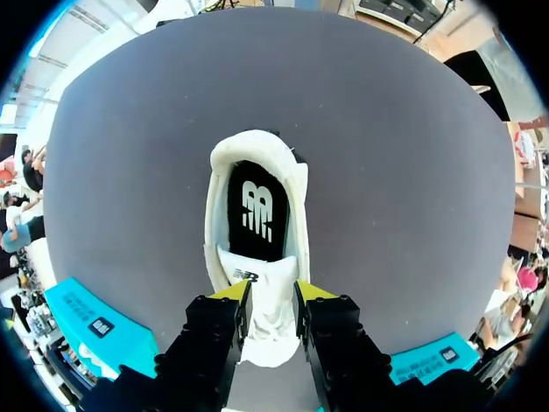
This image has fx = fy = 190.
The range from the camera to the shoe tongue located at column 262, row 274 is 0.12 meters.
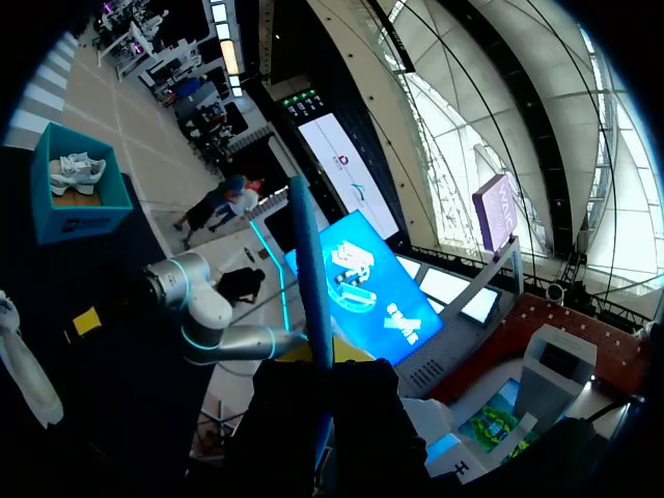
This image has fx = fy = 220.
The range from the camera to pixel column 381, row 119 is 4.97 meters.
